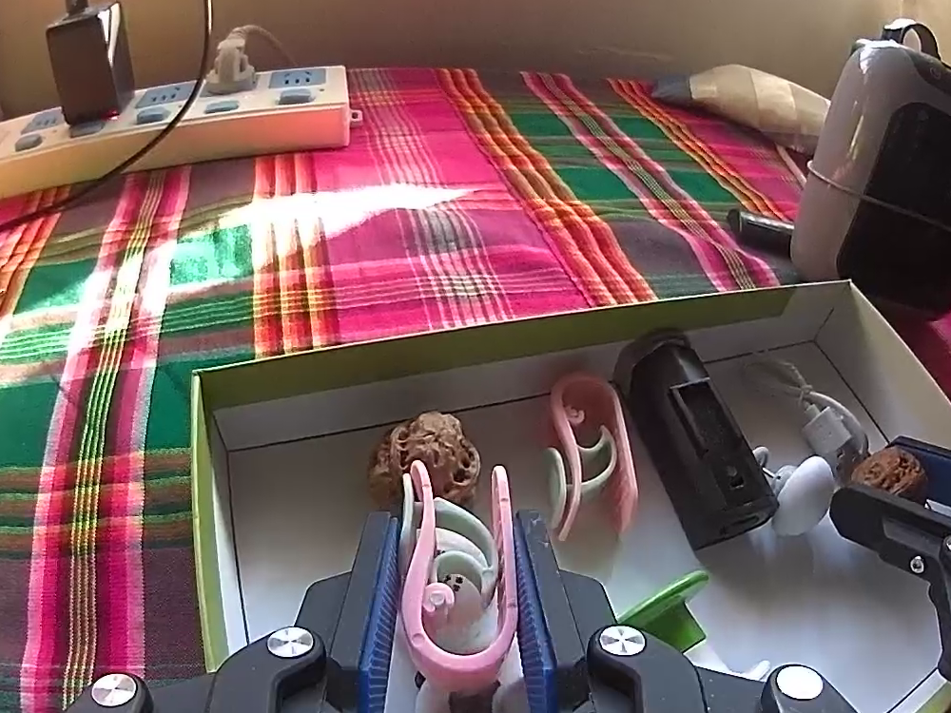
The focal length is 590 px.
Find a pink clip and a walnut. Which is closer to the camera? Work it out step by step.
Pink clip: at (585, 400), depth ≈ 16.8 cm
Walnut: at (432, 439), depth ≈ 14.3 cm
Depths: 14.3 < 16.8
Closer to the camera: walnut
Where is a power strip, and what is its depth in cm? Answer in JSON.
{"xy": [295, 108], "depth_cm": 28.0}
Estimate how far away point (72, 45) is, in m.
0.231
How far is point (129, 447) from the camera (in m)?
0.163
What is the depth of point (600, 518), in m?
0.160
